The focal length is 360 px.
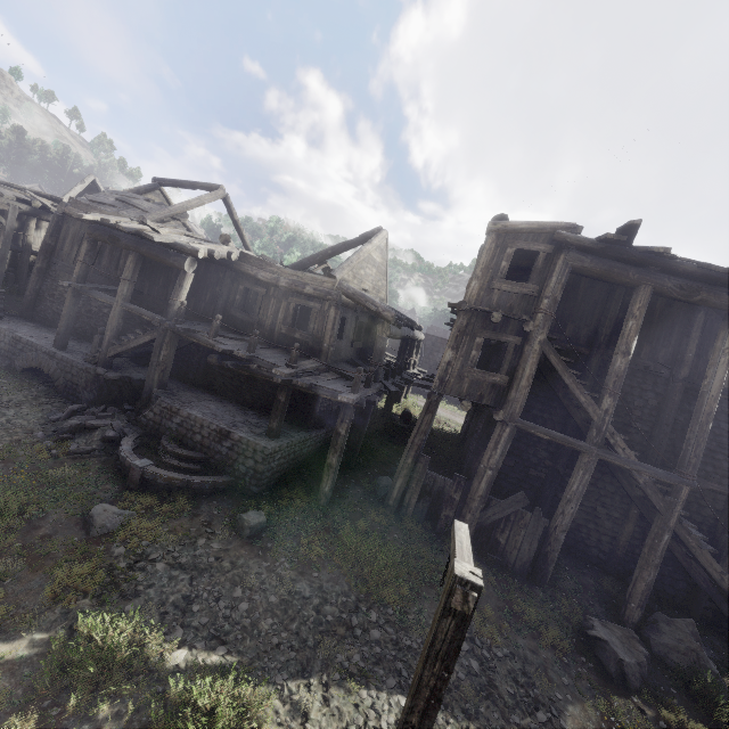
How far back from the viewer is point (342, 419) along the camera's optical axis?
1081 cm

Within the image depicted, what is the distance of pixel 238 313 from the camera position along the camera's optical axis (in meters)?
14.4

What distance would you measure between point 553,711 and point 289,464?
863 centimetres

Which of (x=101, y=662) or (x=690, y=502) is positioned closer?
(x=101, y=662)

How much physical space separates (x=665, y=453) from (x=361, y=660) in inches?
440

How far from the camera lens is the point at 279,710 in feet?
19.9

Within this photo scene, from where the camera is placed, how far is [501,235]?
36.5ft

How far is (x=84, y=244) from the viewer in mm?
13547

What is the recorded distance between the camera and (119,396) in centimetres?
1348

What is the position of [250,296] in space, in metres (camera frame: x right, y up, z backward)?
(-7.75, 4.59, -24.69)

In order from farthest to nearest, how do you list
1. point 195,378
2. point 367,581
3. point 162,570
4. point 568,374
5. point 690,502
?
point 195,378 → point 690,502 → point 568,374 → point 367,581 → point 162,570

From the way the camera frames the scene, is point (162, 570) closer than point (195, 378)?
Yes

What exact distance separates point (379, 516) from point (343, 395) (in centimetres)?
403

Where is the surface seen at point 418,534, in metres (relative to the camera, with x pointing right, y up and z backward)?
(1.64, -5.16, -11.04)

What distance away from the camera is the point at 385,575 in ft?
28.6

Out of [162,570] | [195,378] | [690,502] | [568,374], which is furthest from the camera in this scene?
[195,378]

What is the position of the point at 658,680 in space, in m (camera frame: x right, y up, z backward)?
(6.98, -7.49, -8.64)

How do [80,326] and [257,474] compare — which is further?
[80,326]

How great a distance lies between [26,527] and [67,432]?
3668 mm

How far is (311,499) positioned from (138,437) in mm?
5864

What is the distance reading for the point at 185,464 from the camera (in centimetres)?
1103

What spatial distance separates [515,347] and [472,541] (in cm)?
600

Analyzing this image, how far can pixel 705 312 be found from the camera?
11.5m
